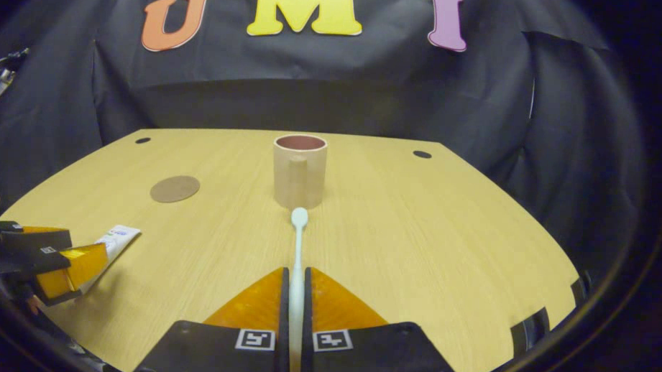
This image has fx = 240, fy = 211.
Ranking point (274,307) and point (323,93) by distance from the camera, which comes out farther?
Point (323,93).

How far does point (347,125) lie from the point of view of this shot?
0.682 meters.

Point (385,333): more than 0.1 meters from the lens or not? True or false?
False.

Point (131,82) and point (332,218): which of them is farther from the lens?
Point (131,82).

Please determine how far apart point (323,93) and point (347,125) are.
0.135 meters.

